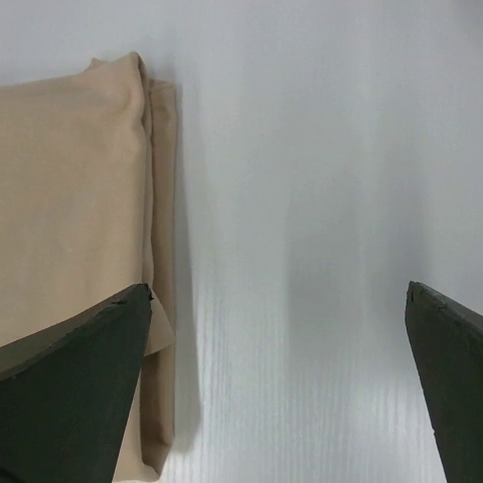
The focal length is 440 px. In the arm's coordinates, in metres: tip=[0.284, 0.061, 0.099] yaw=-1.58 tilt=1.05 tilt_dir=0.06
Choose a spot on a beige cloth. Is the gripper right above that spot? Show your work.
Beige cloth: at (14, 176)
Going straight down, the gripper lands at: (300, 300)
Gap right in the image ≈ -0.178 m
Gap up in the image ≈ 0.078 m
Image right, in the arm's axes = (cos(yaw), sin(yaw)) = (cos(-1.58), sin(-1.58)) = (-0.009, -1.000)
Image up, in the arm's axes = (-sin(yaw), cos(yaw)) = (1.000, -0.009)
Move = gap right × image right + gap up × image up = -0.178 × (-0.009, -1.000) + 0.078 × (1.000, -0.009) = (0.080, 0.177) m
New position = tip + move = (0.284, 0.061) + (0.080, 0.177) = (0.364, 0.238) m
Length of the move = √(0.080² + 0.177²) = 0.194 m
Lined up (within 0.02 m)? 0.194 ≥ 0.02, so no
